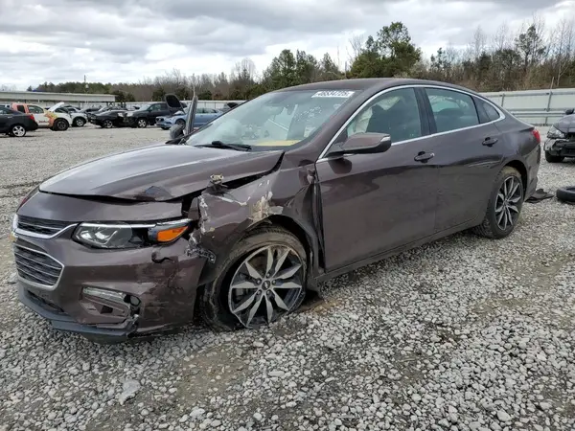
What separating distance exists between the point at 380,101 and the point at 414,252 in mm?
1615

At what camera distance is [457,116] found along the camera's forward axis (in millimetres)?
4051

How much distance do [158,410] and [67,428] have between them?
422 mm

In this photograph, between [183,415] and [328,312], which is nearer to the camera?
[183,415]

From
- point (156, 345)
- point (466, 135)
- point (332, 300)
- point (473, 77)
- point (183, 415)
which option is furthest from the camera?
point (473, 77)

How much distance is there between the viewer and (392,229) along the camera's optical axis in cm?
343

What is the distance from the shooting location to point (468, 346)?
276cm

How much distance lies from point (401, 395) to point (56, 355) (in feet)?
6.70

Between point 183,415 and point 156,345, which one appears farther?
point 156,345

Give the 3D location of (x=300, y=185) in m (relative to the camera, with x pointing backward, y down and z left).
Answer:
(-2.87, -0.19, -0.08)

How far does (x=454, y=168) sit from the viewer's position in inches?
150

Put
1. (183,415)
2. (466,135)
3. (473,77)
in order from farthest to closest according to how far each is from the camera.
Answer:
(473,77) → (466,135) → (183,415)

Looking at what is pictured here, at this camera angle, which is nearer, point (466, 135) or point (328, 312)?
point (328, 312)

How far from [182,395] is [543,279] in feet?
9.97

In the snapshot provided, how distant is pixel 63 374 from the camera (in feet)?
8.31

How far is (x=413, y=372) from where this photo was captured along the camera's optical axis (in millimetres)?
2521

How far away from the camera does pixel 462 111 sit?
415 centimetres

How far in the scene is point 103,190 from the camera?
2496 millimetres

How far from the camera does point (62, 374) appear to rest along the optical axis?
2543 mm

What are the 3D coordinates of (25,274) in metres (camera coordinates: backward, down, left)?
(-2.63, 0.35, 1.55)

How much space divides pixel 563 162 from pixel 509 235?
6.35 m

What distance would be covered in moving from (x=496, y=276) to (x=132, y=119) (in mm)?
28843

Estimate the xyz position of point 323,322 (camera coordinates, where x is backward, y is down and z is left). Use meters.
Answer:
(-3.03, 0.73, -0.24)
